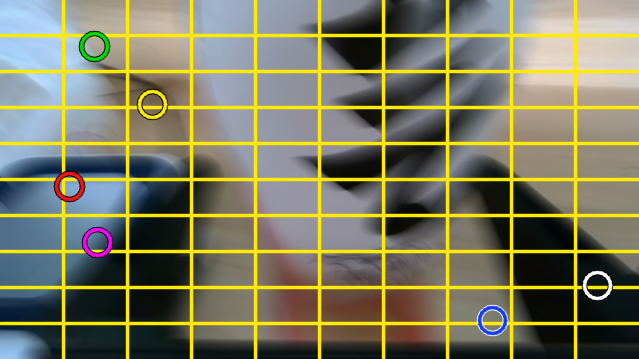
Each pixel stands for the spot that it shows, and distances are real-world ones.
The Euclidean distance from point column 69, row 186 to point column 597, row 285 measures 0.209 metres.
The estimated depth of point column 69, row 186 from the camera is 0.164 metres.
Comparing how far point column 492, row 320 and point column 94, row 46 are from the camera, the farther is point column 94, row 46.
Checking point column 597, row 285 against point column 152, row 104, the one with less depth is point column 597, row 285.
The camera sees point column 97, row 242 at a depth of 0.137 metres.
